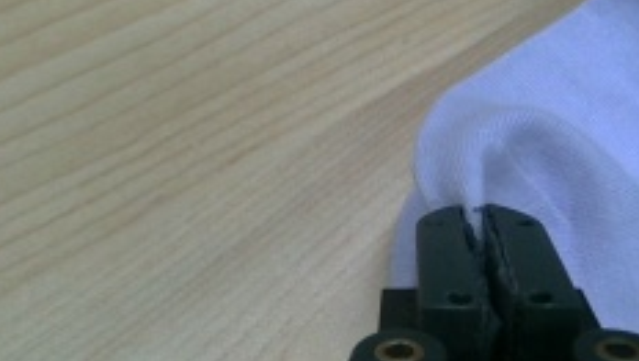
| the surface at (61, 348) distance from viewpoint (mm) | 144 |
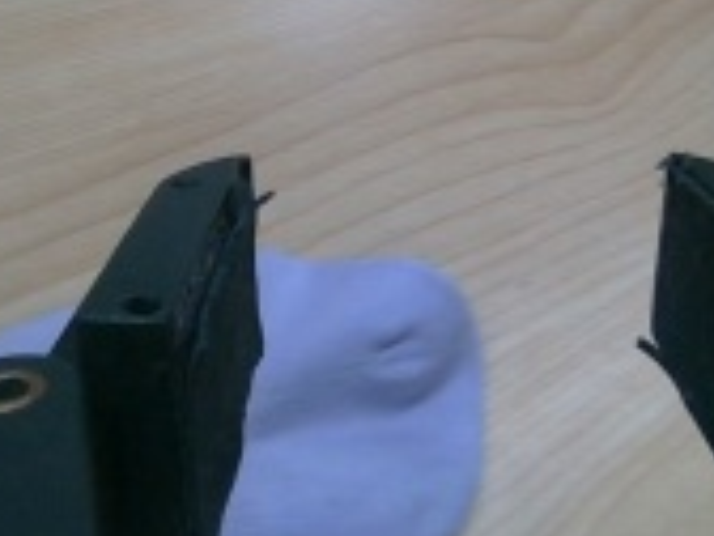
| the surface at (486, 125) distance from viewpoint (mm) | 233 |
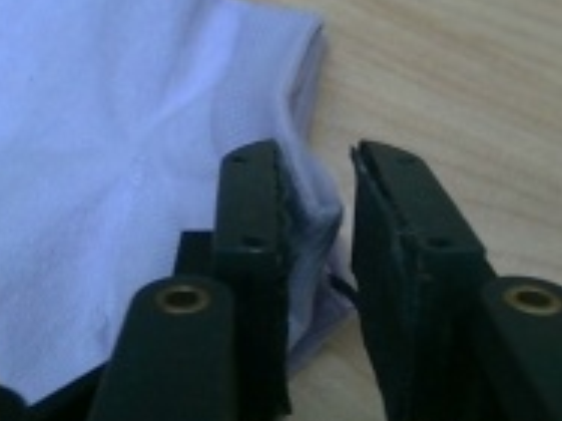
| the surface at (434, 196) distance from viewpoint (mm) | 84 |
